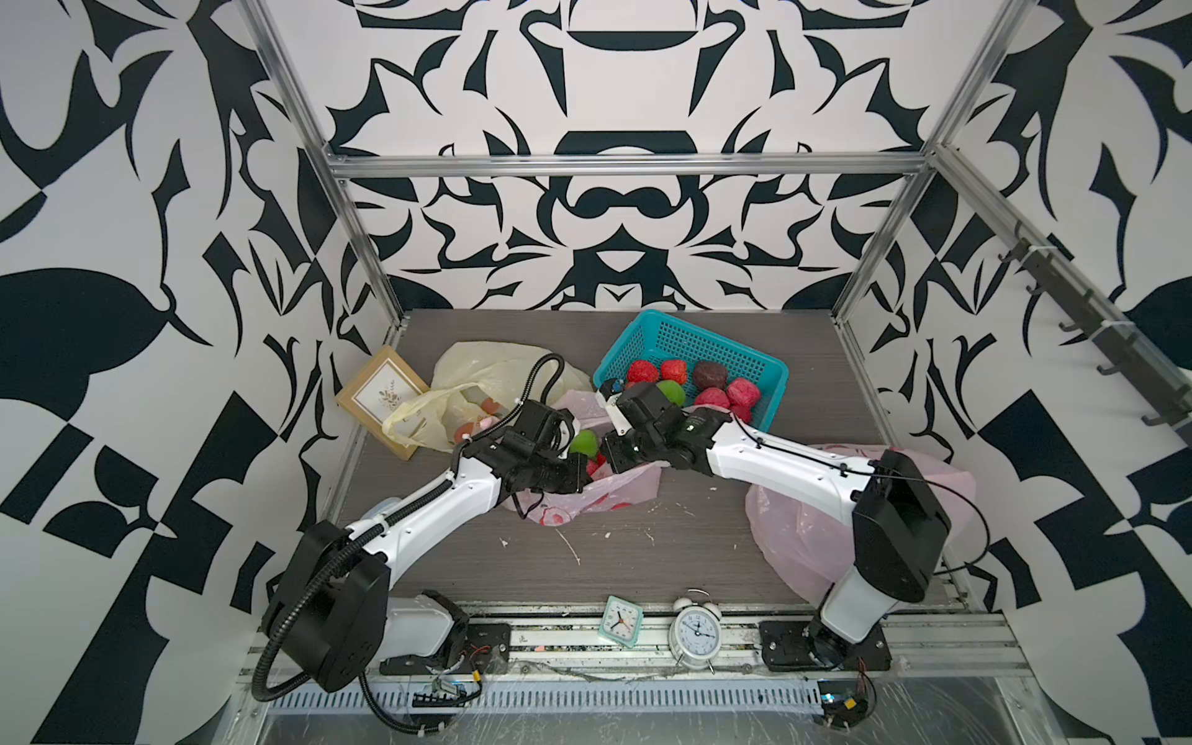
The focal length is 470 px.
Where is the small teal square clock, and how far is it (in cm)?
(621, 619), 76.5 cm
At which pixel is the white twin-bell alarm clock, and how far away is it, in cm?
(695, 631), 73.3 cm
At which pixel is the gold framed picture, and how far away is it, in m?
(387, 382), 0.930 m
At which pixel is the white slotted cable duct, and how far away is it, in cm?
(405, 699), 71.4 cm
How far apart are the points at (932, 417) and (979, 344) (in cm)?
17.9
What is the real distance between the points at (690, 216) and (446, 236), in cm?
56.1
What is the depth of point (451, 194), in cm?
101.3
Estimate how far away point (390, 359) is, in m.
0.93
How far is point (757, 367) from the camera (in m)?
1.03
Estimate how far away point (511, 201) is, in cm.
102.8
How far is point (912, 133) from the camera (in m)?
0.92
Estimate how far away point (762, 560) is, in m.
0.82
